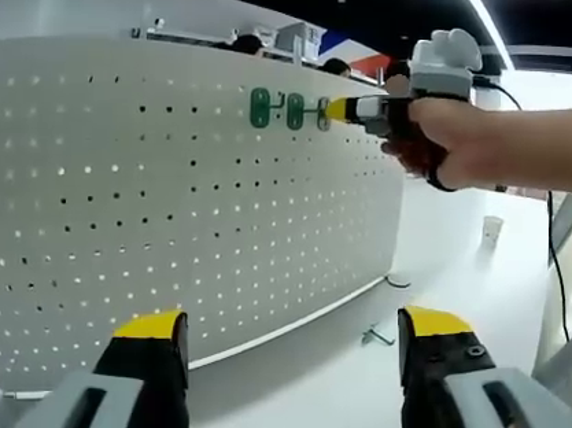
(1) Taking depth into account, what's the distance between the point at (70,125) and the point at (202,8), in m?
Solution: 3.000
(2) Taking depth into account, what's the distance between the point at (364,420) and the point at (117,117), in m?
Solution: 0.390
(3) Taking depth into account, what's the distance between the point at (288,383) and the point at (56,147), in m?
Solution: 0.351
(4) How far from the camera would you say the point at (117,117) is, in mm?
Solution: 210
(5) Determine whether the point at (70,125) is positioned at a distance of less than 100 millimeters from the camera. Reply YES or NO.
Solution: NO
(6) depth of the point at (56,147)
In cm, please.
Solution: 18.2
